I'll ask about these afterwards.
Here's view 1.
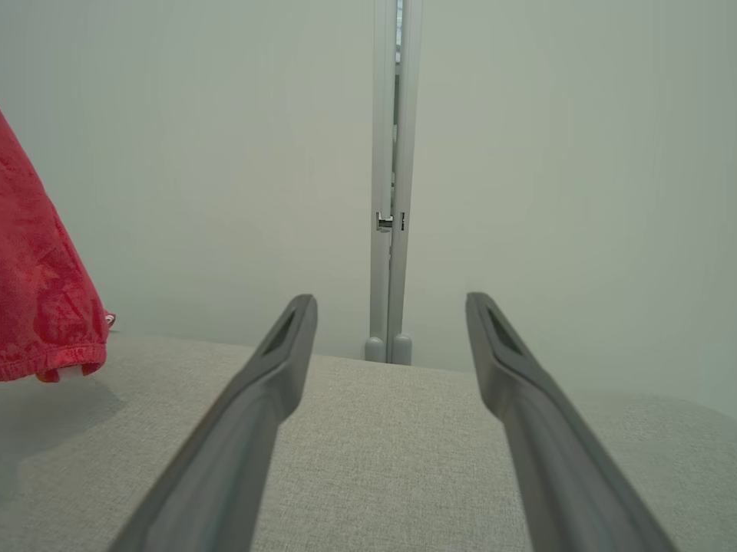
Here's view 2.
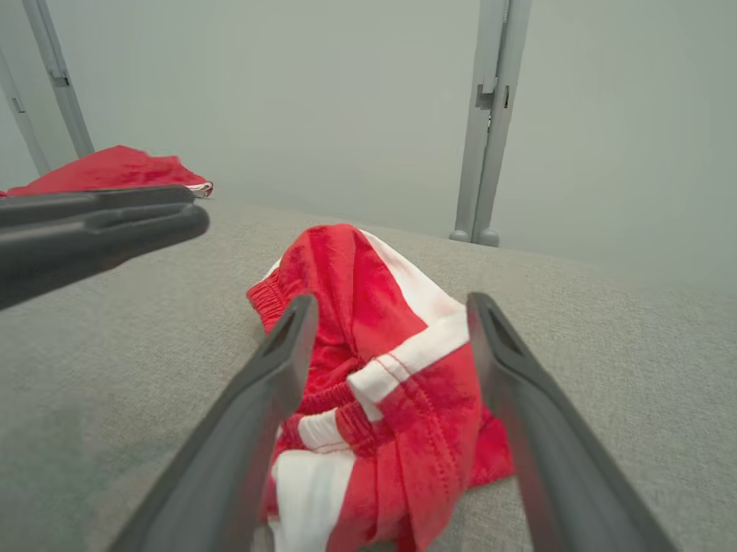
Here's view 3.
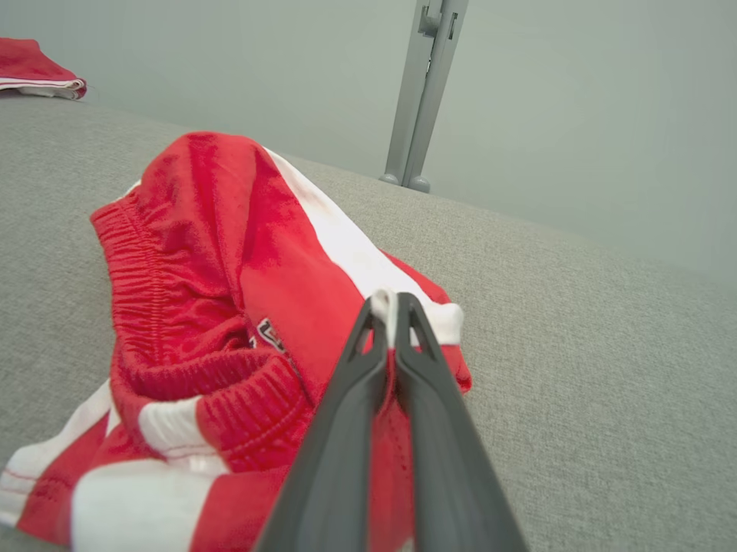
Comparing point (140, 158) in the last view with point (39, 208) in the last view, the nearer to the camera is point (39, 208) in the last view.
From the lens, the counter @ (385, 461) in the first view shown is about 300 mm away.
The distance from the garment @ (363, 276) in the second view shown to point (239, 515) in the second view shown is 165 mm.
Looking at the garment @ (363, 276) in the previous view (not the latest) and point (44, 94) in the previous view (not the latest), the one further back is point (44, 94) in the previous view (not the latest).
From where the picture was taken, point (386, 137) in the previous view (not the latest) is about 689 mm away.
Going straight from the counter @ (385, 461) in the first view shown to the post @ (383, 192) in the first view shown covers 483 mm.
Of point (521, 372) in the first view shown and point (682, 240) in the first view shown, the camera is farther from point (682, 240) in the first view shown.
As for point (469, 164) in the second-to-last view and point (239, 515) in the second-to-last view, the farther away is point (469, 164) in the second-to-last view.
